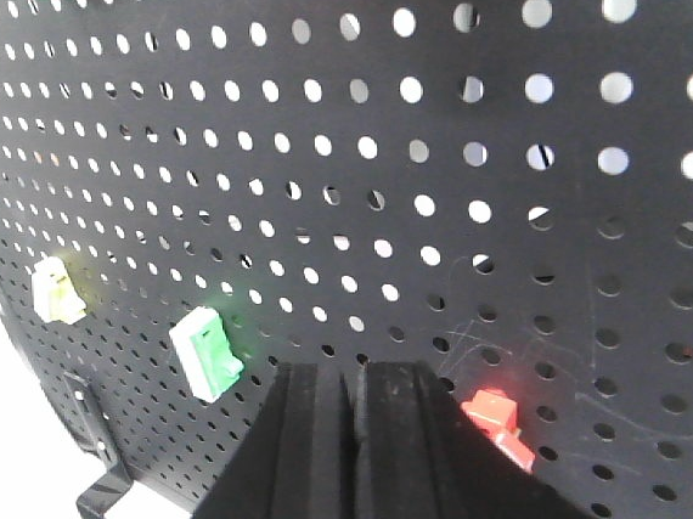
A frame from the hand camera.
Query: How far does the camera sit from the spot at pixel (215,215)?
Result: 0.229 m.
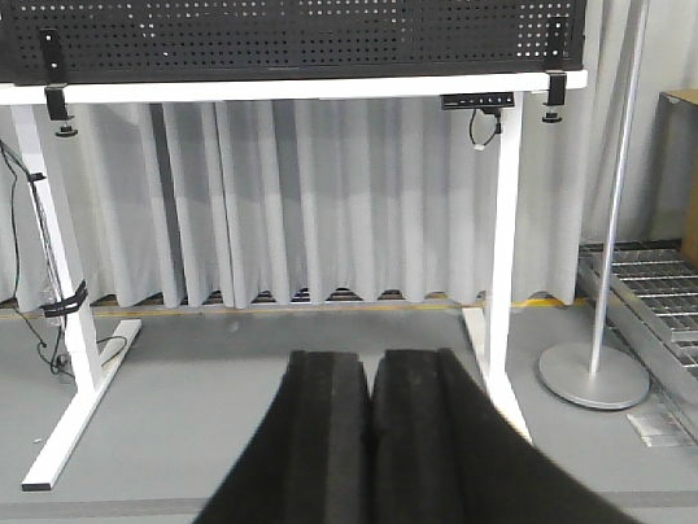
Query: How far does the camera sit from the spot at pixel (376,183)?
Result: 1.958 m.
